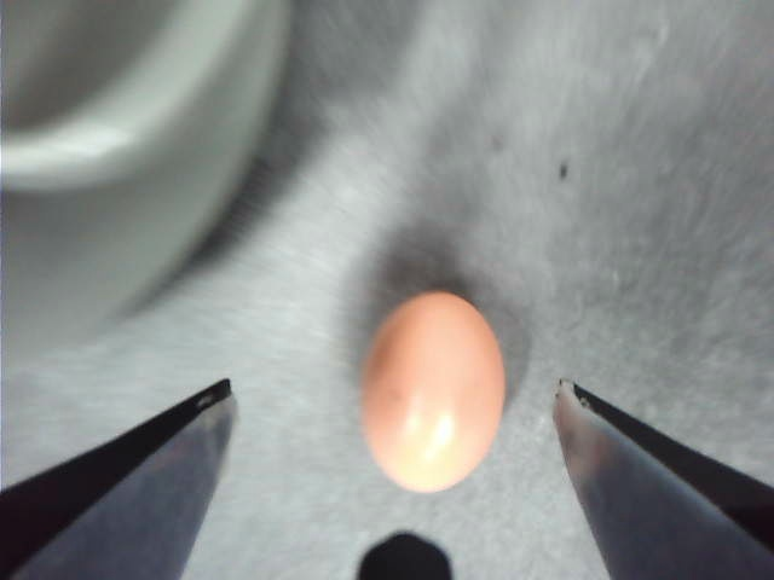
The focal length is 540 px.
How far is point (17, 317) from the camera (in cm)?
13.4
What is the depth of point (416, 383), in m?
0.16
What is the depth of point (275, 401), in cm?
19.6
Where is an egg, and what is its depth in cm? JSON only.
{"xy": [434, 389], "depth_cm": 15.5}
